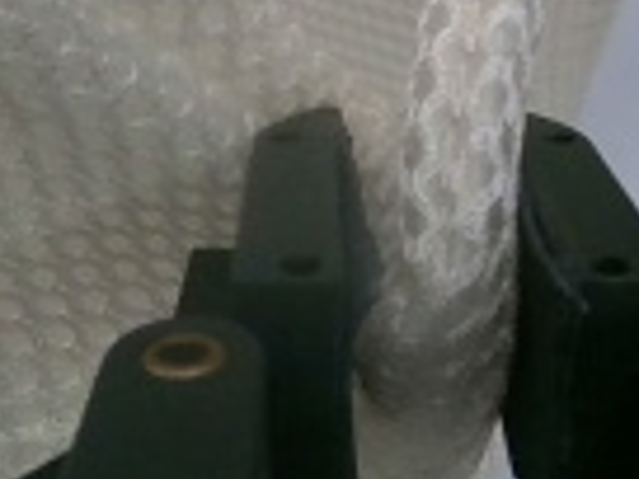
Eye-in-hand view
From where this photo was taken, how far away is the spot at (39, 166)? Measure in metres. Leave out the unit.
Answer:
0.116
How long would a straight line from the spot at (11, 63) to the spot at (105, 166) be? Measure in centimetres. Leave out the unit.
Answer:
2.1
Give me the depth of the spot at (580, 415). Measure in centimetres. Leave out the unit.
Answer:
7.9
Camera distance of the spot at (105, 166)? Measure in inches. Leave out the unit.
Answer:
4.6
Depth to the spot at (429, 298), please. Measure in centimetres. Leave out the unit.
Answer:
8.7
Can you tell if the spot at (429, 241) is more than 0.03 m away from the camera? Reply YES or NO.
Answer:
YES
